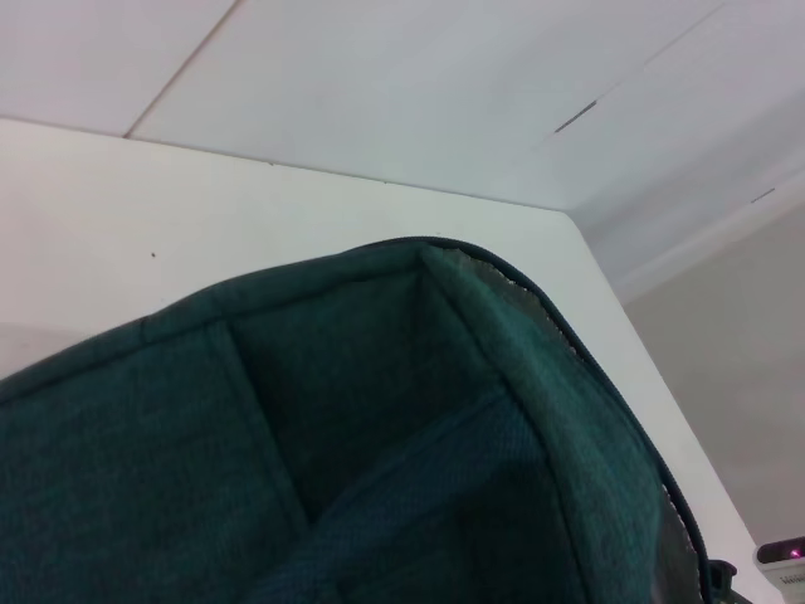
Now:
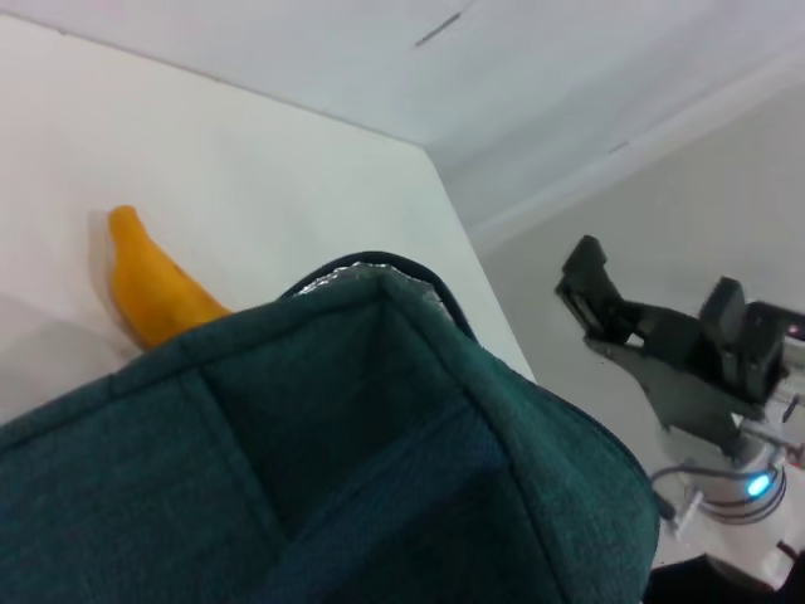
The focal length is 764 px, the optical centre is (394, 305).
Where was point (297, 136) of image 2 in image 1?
[452, 218]
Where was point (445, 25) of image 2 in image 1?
[582, 111]
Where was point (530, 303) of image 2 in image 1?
[684, 350]
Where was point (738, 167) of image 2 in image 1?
out of view
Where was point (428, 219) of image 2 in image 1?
[573, 280]
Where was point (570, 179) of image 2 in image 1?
[718, 225]
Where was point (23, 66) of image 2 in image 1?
[245, 193]
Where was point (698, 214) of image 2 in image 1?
out of view
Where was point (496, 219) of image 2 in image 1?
[642, 268]
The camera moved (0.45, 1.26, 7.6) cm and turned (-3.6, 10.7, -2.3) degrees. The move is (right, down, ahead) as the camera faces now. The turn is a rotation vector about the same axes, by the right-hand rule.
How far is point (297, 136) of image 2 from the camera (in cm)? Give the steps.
Same point in image 1: (452, 218)
Lens distortion: small
Corrected for the turn = (452, 218) rotated by (3.6, -10.7, 2.3) degrees = (313, 168)
Disparity in y = 168 - 136 = 32 px
Pixels from centre = 168 - 305 = -137 px
Depth = (focal length × move down - pixels from centre × move ahead) / disparity = (764 × 1.26 - (-137) × 7.6) / 32 = (962.64 - (-1041.2)) / 32 = 2003.84 / 32 = 62.6 cm
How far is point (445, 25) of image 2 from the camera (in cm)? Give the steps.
Same point in image 1: (582, 111)
Lens distortion: small
Corrected for the turn = (582, 111) rotated by (3.6, -10.7, 2.3) degrees = (446, 70)
Disparity in y = 70 - 25 = 45 px
Pixels from centre = 70 - 305 = -235 px
Depth = (focal length × move down - pixels from centre × move ahead) / disparity = (764 × 1.26 - (-235) × 7.6) / 45 = (962.64 - (-1786)) / 45 = 2748.64 / 45 = 61.1 cm
